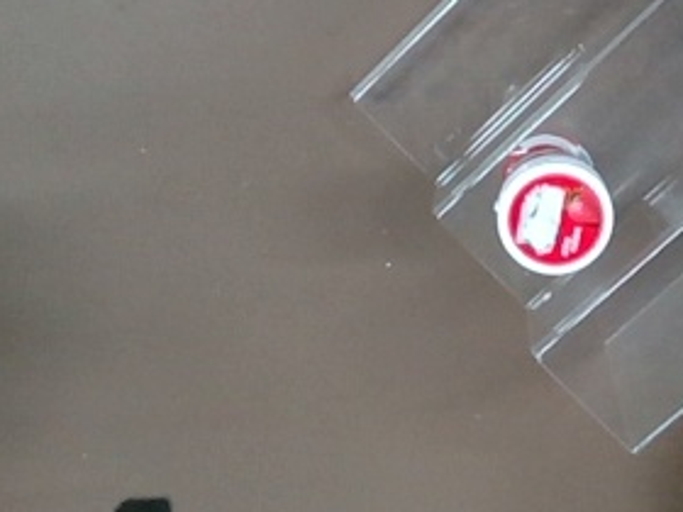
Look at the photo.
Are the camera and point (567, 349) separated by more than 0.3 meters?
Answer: yes
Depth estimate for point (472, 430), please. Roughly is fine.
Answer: ~65 centimeters
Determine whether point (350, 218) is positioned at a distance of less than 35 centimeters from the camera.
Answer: no
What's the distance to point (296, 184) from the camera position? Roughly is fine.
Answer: ~62 centimeters
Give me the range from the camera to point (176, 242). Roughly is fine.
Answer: ~65 centimeters
